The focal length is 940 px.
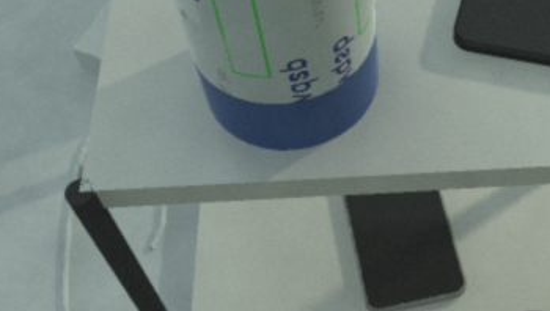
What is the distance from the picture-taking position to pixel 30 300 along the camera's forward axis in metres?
0.725

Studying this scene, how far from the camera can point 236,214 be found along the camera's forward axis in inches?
28.30

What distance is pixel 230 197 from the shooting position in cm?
46.0

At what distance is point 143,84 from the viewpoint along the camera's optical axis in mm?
485

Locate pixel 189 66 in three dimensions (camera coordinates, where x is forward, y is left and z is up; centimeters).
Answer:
(48.7, 4.3, 4.6)

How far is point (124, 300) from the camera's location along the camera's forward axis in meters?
0.714

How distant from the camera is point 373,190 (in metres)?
0.452

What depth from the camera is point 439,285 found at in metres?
0.658

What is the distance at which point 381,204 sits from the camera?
69.7 cm

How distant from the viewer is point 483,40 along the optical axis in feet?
1.517
